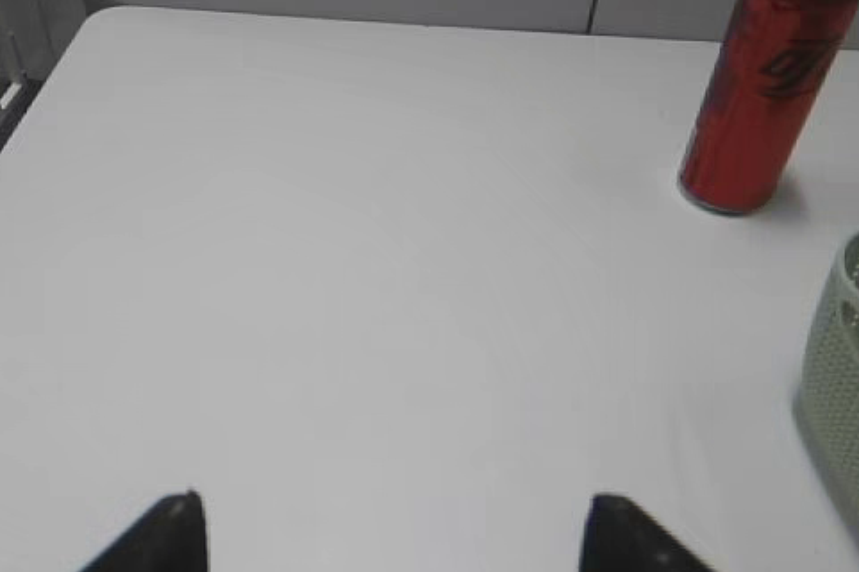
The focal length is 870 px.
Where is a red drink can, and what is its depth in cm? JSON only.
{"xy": [797, 0], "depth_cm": 43.2}
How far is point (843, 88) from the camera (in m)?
0.628
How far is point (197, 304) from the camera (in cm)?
47.9
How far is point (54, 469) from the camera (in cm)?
40.8
